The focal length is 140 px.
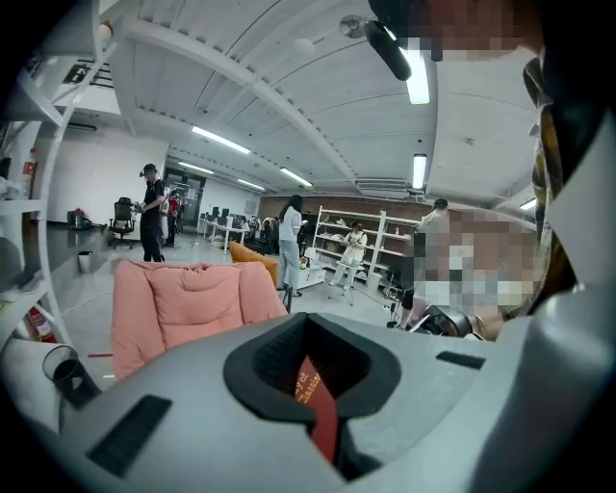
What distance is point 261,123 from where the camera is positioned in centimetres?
221.2

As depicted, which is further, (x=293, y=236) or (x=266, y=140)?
(x=266, y=140)

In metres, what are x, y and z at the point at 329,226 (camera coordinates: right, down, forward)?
(0.791, -0.588, 4.814)

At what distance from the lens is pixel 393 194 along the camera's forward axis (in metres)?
3.644

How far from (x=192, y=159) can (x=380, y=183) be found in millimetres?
5900

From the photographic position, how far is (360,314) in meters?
2.157

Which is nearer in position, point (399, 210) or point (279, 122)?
point (279, 122)

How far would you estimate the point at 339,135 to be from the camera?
7.464 feet

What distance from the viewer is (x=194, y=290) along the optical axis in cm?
46.5

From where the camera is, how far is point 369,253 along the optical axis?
3837 millimetres

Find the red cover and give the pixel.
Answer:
(318, 409)

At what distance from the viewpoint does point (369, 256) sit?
381.2 centimetres

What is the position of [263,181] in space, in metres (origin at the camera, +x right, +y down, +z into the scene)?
(-1.682, -2.474, 5.347)

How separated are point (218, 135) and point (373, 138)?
9.148 feet

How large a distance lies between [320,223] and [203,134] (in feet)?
12.920

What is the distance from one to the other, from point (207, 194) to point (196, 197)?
514 millimetres

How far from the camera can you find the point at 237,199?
5169 millimetres

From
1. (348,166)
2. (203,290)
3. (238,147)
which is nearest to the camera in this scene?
(203,290)
